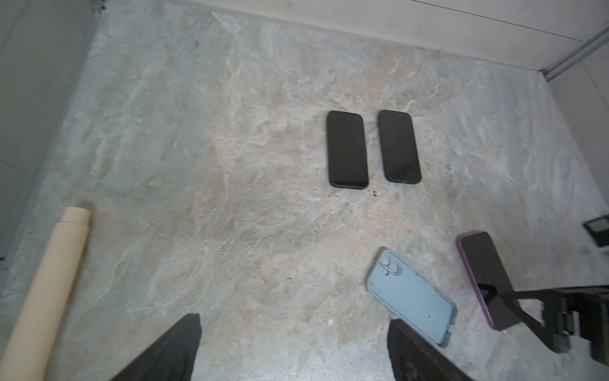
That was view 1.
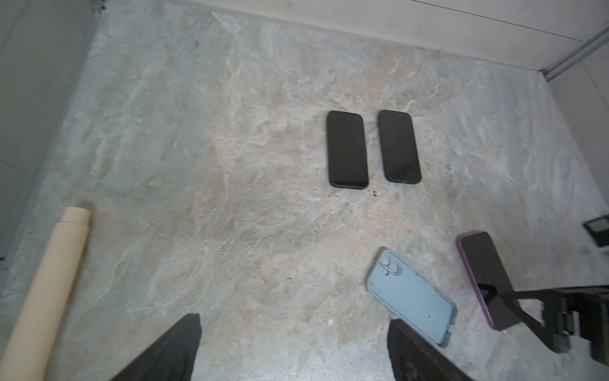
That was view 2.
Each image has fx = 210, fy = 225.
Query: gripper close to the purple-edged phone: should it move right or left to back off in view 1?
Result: Left.
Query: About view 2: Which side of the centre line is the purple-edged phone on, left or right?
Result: Right.
